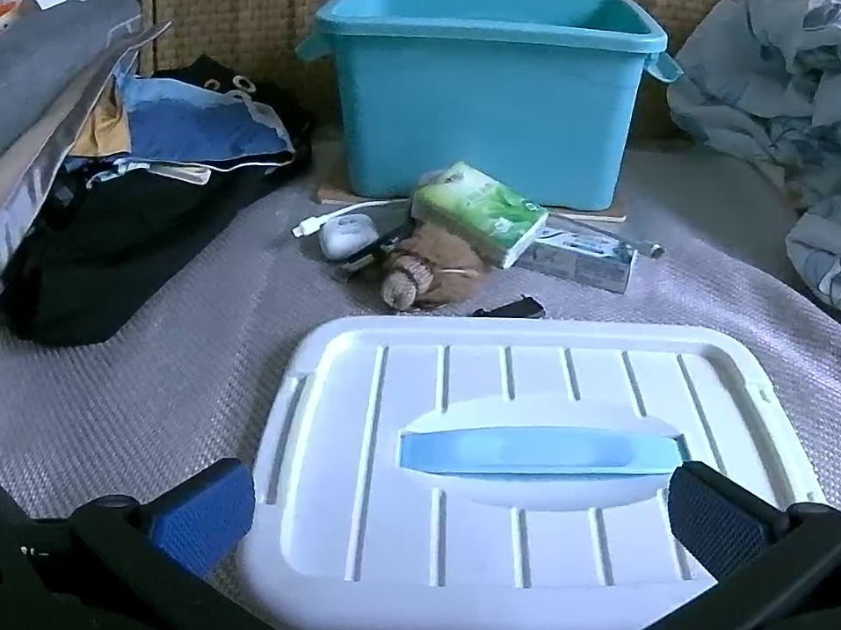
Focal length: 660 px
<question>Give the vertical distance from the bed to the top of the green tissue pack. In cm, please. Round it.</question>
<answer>6</answer>
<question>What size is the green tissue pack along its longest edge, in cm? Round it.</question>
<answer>8</answer>
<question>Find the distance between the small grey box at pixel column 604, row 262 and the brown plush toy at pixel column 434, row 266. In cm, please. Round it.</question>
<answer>12</answer>
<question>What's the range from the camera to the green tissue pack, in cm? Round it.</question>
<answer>41</answer>
